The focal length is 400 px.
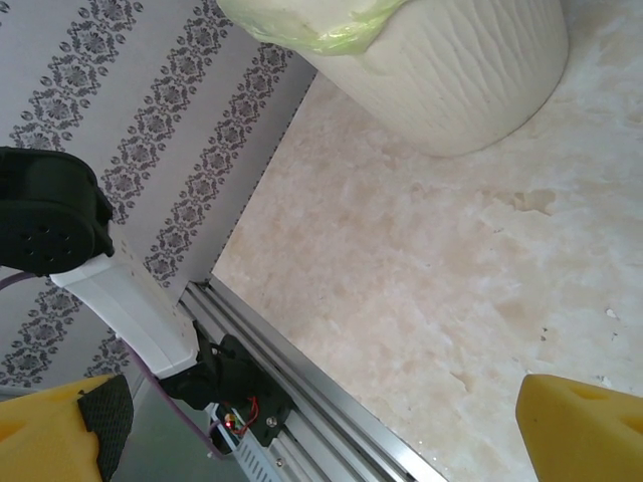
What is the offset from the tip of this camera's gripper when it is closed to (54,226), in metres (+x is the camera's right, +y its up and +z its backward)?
(-0.194, 0.049, -0.191)

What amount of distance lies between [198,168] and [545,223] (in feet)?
2.014

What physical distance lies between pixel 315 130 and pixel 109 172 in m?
0.368

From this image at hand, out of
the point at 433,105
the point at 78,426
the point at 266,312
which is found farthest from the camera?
the point at 266,312

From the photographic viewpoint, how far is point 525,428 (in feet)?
0.298

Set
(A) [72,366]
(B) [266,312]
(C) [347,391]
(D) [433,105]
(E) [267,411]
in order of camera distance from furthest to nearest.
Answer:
(A) [72,366]
(B) [266,312]
(E) [267,411]
(C) [347,391]
(D) [433,105]

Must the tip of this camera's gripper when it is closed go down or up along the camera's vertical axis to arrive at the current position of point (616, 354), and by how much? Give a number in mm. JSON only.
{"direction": "down", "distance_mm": 51}

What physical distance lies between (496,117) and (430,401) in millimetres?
300

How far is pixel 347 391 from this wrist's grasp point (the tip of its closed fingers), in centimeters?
39.5

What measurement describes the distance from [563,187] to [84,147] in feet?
2.255

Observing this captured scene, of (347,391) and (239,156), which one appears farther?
(239,156)

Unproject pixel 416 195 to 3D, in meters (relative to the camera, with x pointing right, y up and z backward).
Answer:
(0.120, 0.063, -0.501)

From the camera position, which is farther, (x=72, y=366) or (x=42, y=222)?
(x=72, y=366)

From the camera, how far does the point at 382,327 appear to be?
461mm

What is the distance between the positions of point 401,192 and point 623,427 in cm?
46.8

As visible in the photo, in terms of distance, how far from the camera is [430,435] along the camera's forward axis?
379mm

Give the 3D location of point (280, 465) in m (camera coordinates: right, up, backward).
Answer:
(-0.050, -0.271, -0.483)

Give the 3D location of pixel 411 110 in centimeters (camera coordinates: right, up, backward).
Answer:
(9.2, 13.8, -40.5)

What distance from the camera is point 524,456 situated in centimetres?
32.1

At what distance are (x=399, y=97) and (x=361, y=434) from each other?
1.176ft

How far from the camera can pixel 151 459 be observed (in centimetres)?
68.3

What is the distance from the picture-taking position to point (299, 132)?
0.747 meters

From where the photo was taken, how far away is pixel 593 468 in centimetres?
6.9

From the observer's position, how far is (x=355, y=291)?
511mm

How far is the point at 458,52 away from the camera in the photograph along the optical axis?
33.9 cm

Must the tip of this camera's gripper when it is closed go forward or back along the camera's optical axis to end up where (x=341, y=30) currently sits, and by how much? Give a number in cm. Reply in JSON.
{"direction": "forward", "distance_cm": 22.3}

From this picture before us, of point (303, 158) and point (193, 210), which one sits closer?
point (303, 158)
